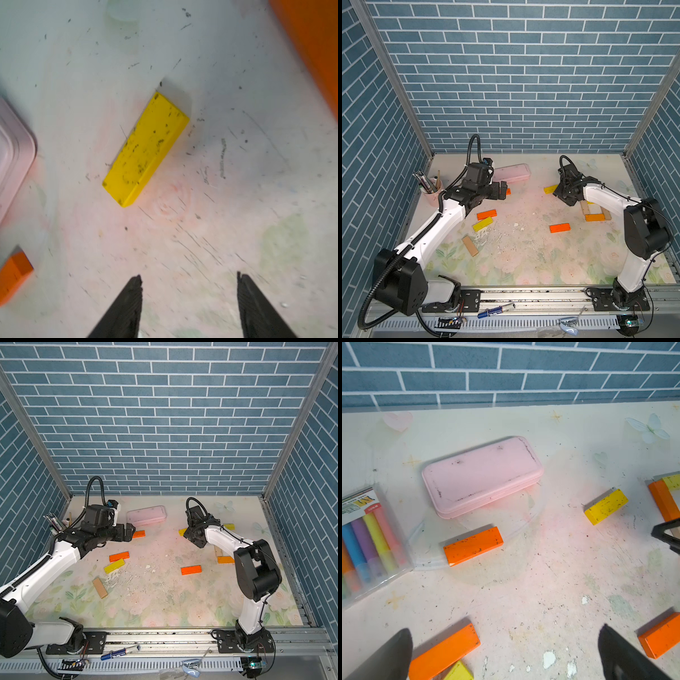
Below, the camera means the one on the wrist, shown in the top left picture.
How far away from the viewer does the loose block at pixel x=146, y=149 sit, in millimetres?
155 mm
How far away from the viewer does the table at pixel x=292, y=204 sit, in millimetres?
124 mm
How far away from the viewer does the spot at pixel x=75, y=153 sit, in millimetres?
208 mm
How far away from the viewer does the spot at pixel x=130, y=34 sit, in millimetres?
169 mm
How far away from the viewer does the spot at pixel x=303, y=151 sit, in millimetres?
119 mm
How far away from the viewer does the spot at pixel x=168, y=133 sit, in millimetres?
145 mm
